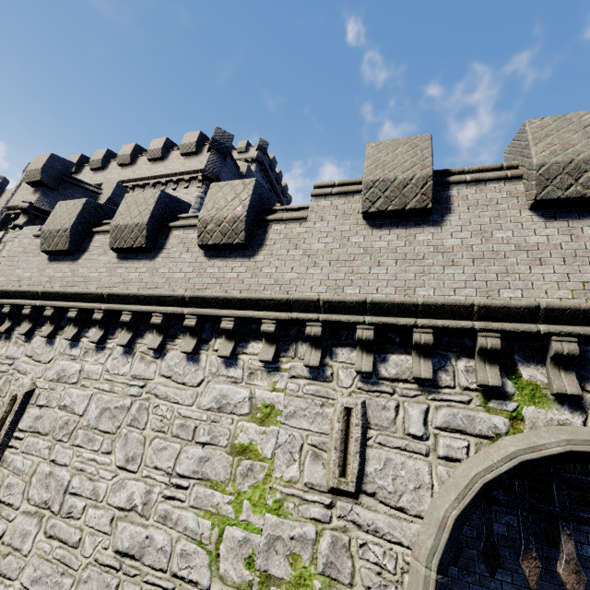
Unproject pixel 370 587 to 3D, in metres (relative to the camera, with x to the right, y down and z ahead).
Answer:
(1.09, 4.25, 4.28)

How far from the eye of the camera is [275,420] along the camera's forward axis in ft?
18.7

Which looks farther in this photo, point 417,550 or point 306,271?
point 306,271

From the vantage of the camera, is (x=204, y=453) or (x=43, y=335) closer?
(x=204, y=453)

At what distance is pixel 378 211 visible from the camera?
6125 mm

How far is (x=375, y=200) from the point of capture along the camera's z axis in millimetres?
6133

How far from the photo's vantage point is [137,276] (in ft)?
25.9

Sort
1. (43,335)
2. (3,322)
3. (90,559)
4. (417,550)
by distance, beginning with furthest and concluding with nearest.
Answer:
(3,322)
(43,335)
(90,559)
(417,550)

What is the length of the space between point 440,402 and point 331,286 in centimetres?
282

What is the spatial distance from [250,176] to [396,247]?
19901 millimetres

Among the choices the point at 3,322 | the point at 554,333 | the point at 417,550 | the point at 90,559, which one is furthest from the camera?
the point at 3,322

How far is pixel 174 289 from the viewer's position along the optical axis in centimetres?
728

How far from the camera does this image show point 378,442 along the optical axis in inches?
198

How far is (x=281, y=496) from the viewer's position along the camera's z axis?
16.8 feet

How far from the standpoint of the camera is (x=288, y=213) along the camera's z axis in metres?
7.27

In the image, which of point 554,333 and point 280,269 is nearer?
point 554,333

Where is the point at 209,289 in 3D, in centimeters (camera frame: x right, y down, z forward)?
(-201, -12, 695)

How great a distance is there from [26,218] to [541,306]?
2186cm

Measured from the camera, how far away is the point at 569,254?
16.1 feet

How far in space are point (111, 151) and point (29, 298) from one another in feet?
66.6

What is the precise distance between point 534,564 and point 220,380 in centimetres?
591

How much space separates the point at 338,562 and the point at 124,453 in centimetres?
477

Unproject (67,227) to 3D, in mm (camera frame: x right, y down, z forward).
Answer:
(-6909, -2060, 8969)
